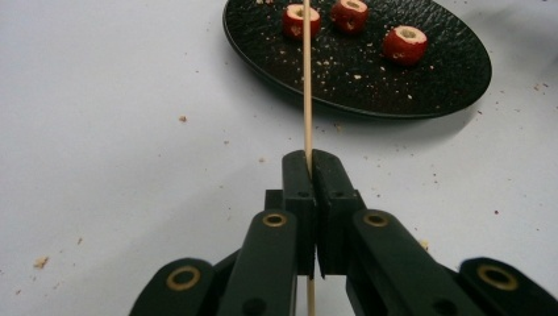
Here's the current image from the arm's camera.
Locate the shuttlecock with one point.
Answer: I'd need a view that shows the shuttlecock, and this one doesn't.
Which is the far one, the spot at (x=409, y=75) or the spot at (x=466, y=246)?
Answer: The spot at (x=409, y=75)
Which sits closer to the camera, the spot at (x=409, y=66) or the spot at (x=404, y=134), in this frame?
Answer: The spot at (x=404, y=134)
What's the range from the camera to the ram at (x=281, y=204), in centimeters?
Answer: The camera can't see the ram from here.
